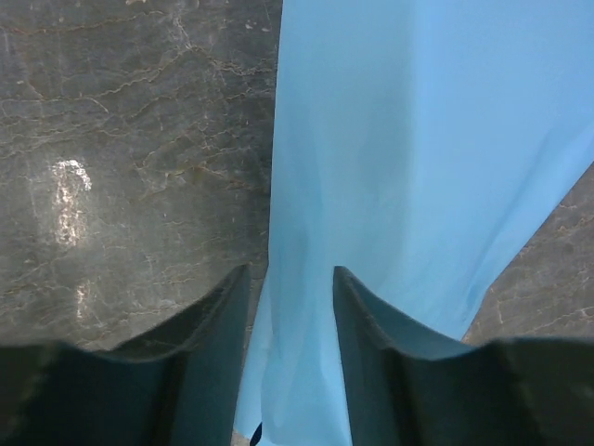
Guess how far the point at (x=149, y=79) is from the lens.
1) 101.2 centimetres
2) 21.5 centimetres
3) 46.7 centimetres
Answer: 2) 21.5 centimetres
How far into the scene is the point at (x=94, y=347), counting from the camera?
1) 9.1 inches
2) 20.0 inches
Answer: 1) 9.1 inches
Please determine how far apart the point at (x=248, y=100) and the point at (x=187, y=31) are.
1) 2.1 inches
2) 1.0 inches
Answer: 1) 2.1 inches
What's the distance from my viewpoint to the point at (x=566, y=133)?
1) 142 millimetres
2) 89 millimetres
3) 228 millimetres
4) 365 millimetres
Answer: 3) 228 millimetres
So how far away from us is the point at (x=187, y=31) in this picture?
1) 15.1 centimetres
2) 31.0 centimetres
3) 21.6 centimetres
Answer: 3) 21.6 centimetres
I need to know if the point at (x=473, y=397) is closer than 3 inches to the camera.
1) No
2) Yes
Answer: 2) Yes
